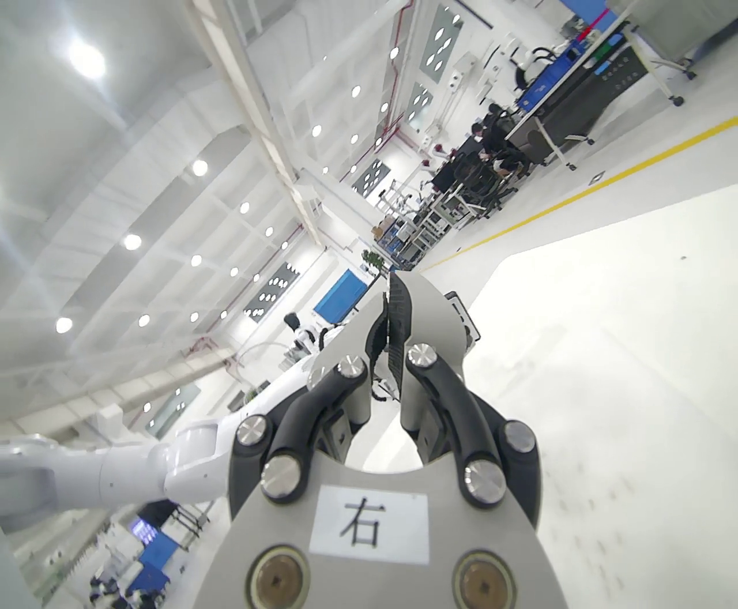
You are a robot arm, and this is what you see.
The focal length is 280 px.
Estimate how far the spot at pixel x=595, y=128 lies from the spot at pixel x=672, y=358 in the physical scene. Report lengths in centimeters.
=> 387.5
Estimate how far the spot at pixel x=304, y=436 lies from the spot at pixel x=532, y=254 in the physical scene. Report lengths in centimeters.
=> 59.5
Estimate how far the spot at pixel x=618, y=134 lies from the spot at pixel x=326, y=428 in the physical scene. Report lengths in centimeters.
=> 339.0
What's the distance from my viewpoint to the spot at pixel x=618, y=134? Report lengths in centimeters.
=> 228.2
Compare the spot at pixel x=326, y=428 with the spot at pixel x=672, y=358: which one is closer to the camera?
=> spot at pixel x=326, y=428
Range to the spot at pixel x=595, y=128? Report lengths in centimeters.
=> 285.8
